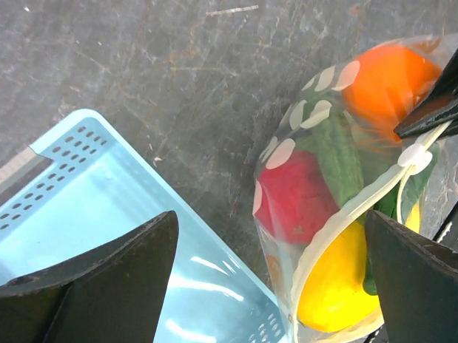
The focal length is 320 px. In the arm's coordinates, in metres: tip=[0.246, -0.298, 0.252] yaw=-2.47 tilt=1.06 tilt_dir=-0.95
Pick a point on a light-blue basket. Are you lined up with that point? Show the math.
Light-blue basket: at (97, 192)
Spot straight below the gripper: (256, 229)
Offset right in the image ≈ -0.184 m
Offset up in the image ≈ 0.042 m
Image right, in the arm's axes = (cos(yaw), sin(yaw)) = (cos(-2.47), sin(-2.47)) = (-0.783, -0.622)
Image up, in the arm's axes = (-sin(yaw), cos(yaw)) = (0.622, -0.783)
Move = offset right × image right + offset up × image up = -0.184 × (-0.783, -0.622) + 0.042 × (0.622, -0.783) = (0.170, 0.082) m
New position = tip + move = (0.246, -0.298) + (0.170, 0.082) = (0.416, -0.216) m
Length of the move = √(0.170² + 0.082²) = 0.189 m
Lined up (within 0.02 m)? 0.189 ≥ 0.02, so no
